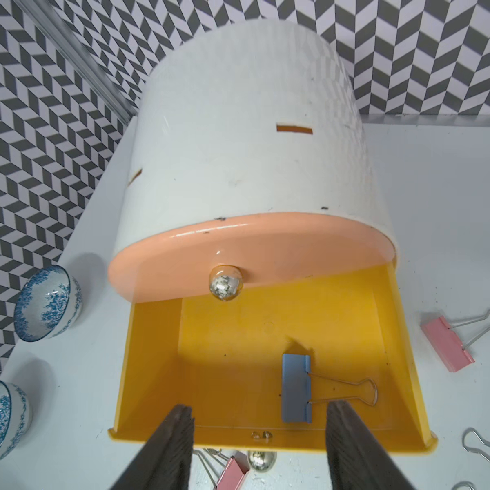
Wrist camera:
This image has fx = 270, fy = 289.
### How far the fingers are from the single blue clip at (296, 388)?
168 mm in a straight line.

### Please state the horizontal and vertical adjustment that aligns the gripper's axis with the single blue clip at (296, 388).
The gripper should go 47 mm to the right and 121 mm down.

